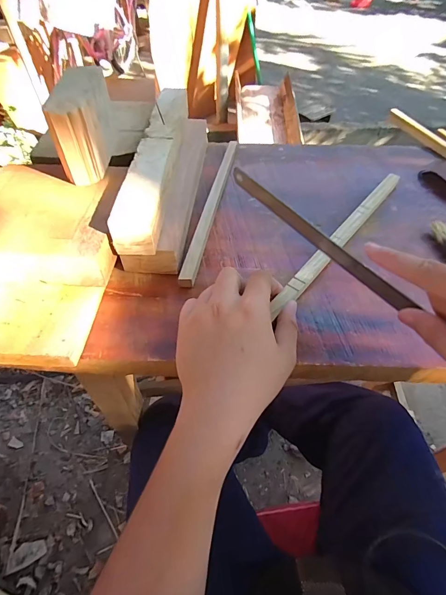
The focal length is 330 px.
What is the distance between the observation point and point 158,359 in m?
0.29

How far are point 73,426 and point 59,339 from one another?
994 mm

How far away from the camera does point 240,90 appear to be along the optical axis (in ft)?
7.42

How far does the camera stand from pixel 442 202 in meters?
0.43

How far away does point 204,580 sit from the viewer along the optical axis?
26.8 centimetres

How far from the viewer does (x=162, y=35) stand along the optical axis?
1.81 metres

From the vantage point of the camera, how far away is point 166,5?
1698mm

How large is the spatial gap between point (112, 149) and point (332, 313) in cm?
31.4

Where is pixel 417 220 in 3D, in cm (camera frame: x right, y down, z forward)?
(24.2, -9.6, 40.8)

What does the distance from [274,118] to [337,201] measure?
78.93 inches

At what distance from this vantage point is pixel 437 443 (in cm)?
107.3

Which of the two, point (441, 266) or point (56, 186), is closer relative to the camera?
point (441, 266)

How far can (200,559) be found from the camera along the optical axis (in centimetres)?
25.6

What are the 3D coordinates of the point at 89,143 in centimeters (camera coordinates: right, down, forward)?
(-13.3, -15.3, 32.8)

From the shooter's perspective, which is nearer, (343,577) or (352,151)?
(343,577)

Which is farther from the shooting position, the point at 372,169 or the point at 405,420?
the point at 405,420

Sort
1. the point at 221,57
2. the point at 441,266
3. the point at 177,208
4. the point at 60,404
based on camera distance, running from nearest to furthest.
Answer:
the point at 441,266 → the point at 177,208 → the point at 60,404 → the point at 221,57

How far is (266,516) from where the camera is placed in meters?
0.59

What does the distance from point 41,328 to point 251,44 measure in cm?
260.8

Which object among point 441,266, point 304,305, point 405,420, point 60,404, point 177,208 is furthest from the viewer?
point 60,404

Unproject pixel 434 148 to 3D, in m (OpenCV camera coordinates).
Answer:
(0.338, -0.239, 0.523)

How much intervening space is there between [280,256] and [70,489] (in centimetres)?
101.5

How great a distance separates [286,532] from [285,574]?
6.64 inches
